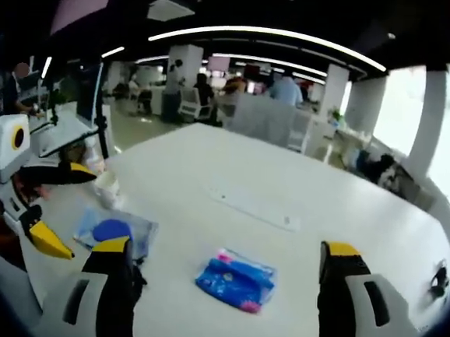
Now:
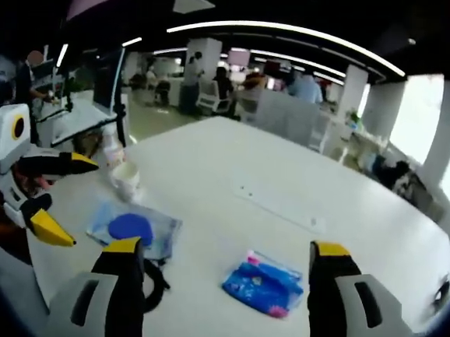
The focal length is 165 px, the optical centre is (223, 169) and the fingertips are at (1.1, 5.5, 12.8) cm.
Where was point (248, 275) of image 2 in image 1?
[219, 271]
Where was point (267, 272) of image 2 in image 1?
[237, 268]
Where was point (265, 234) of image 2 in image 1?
[237, 233]
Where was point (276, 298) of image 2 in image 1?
[248, 293]
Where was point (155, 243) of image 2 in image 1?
[134, 244]
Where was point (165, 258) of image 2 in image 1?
[142, 257]
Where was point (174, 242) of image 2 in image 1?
[150, 243]
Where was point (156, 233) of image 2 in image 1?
[135, 235]
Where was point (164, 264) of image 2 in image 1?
[142, 263]
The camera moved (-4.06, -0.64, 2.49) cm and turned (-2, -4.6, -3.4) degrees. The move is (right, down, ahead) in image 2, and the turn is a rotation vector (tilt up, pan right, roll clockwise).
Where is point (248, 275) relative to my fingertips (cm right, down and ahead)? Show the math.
Same point in image 1: (219, 271)
Lens distortion: too large to triangulate
Depth by eye ≈ 24.6 cm
Right of the camera ≈ 4.4 cm
Down from the camera ≈ 18.7 cm
Offset = (right, down, depth) − fingertips = (4.4, 18.7, 24.6) − (1.1, 5.5, 12.8) = (3.3, 13.2, 11.8) cm
Between the fingers? no
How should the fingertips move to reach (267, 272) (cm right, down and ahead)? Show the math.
Same point in image 1: (237, 268)
Lens distortion: too large to triangulate
Depth by eye ≈ 24.6 cm
Right of the camera ≈ 7.8 cm
Down from the camera ≈ 18.4 cm
Offset = (right, down, depth) − fingertips = (7.8, 18.4, 24.6) − (1.1, 5.5, 12.8) = (6.7, 12.9, 11.8) cm
Between the fingers? no
